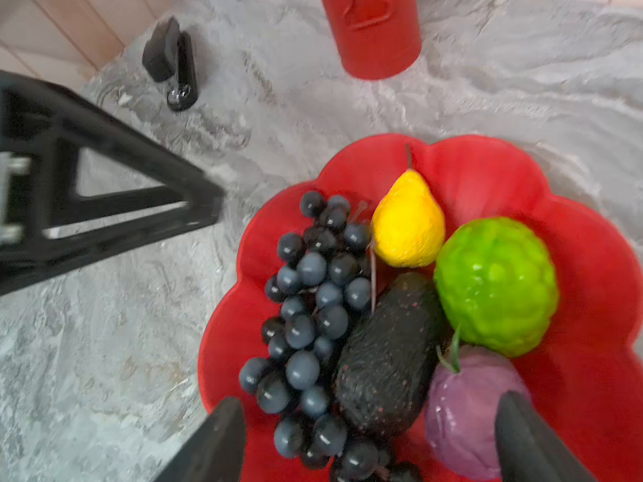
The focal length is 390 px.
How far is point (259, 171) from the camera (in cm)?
37.7
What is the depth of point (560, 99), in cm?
33.5
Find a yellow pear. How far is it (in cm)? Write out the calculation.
Location: (408, 222)
Opposite edges: (383, 197), (445, 228)
Size in the image = sqrt((445 - 383)**2 + (228 - 197)**2) = 69 px
Physical size ~ 4.6 cm
Depth = focal length * physical size / size in the image = 390 * 4.6 / 69 = 26.0 cm
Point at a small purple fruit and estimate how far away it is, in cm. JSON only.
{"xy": [461, 425], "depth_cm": 18.4}
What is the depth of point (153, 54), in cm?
42.4
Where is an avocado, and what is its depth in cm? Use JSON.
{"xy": [390, 359], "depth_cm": 20.8}
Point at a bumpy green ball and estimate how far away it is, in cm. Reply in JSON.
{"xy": [497, 285], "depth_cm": 19.7}
